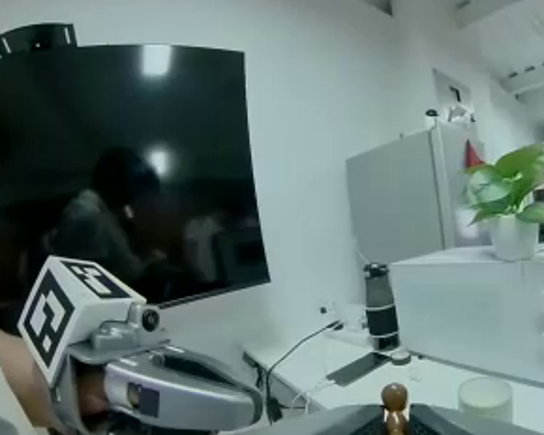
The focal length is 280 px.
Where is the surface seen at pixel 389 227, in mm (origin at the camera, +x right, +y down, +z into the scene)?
(512, 36, 1202)

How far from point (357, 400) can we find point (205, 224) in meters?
0.586

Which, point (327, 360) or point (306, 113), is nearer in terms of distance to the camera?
point (327, 360)

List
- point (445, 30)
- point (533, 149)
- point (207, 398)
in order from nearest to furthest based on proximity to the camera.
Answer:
point (207, 398) → point (533, 149) → point (445, 30)

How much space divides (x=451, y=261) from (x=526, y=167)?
0.934 ft

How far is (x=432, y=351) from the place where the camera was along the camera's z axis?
55.8cm

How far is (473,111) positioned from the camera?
5.921 feet

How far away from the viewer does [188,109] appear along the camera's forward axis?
2.772 feet

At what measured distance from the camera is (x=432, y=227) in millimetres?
989

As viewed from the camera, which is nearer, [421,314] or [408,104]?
[421,314]

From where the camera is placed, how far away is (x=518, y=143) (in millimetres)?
2537

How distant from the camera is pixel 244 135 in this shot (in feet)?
2.931

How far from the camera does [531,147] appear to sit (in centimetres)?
29.6

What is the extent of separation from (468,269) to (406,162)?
74.6 centimetres

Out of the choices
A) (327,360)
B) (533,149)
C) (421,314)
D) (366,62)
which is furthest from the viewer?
(366,62)

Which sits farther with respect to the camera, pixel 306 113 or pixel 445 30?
pixel 445 30

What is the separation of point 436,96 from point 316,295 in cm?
145.6

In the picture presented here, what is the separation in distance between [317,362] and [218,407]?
2.228 ft

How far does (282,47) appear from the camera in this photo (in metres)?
1.421

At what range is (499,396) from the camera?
24.2cm

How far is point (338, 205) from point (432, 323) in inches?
36.33

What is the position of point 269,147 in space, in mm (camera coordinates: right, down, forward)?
(-20, -311, 1334)

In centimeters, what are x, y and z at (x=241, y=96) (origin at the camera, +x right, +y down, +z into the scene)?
(-10.7, -36.2, 90.4)
